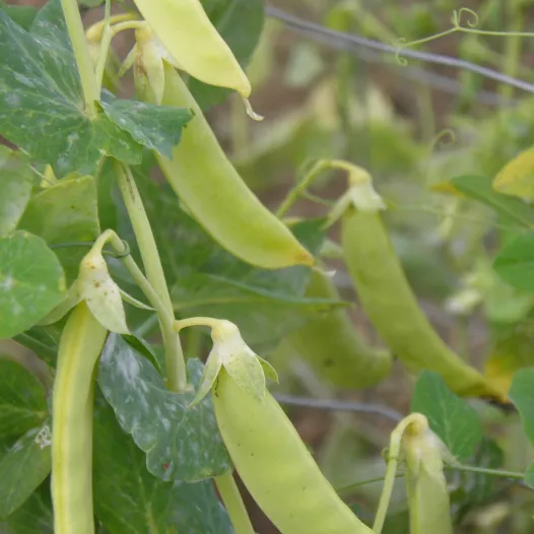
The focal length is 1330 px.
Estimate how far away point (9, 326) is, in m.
0.30
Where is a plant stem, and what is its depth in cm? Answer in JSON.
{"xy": [153, 275], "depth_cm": 33.8}
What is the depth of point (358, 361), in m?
0.52
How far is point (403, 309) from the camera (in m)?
0.46
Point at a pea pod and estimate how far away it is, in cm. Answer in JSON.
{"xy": [223, 193], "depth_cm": 35.6}
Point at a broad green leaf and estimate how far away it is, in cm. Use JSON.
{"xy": [227, 273], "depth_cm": 44.9}
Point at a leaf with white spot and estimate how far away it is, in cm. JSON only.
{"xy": [161, 415], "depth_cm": 33.5}
